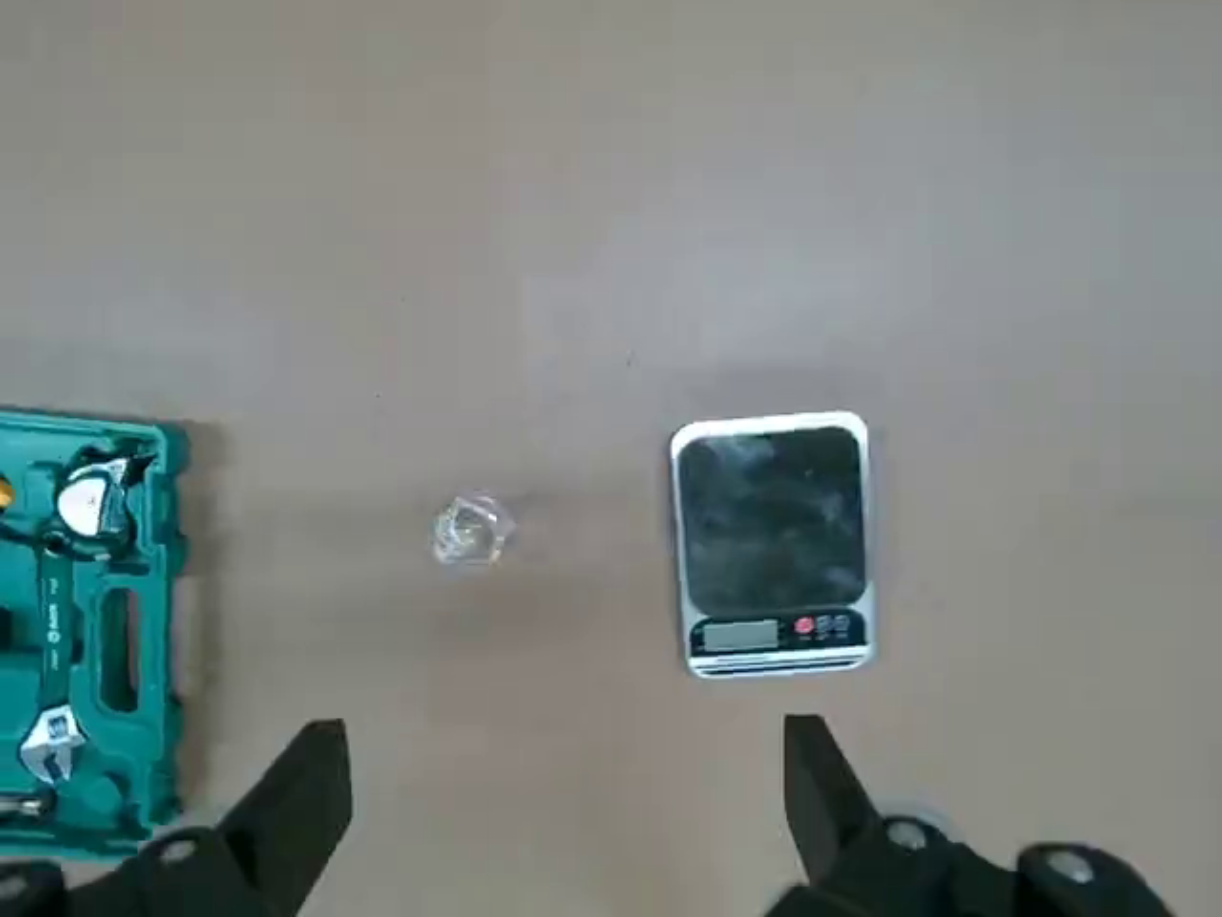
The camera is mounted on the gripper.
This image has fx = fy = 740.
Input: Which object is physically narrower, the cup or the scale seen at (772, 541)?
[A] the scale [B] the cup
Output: B
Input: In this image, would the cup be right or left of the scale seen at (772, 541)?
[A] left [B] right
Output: A
